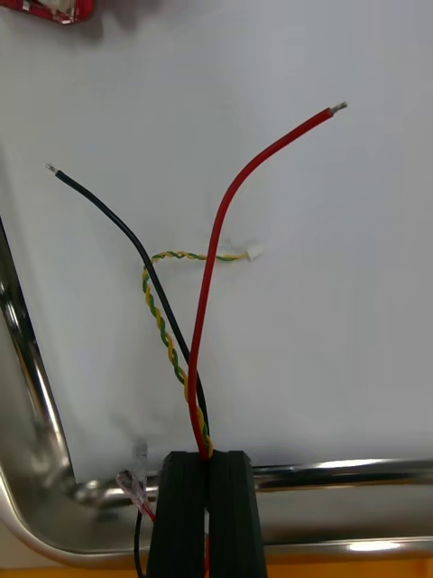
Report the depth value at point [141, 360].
16.1 cm
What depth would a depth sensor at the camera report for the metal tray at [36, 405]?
16.3 cm
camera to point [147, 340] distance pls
15.8 cm
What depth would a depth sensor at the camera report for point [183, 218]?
14.1 cm
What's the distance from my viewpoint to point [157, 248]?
14.6 cm
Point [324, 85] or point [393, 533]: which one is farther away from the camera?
point [393, 533]
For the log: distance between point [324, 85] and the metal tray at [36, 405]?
17.8 cm
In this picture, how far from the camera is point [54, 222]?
14.6 cm
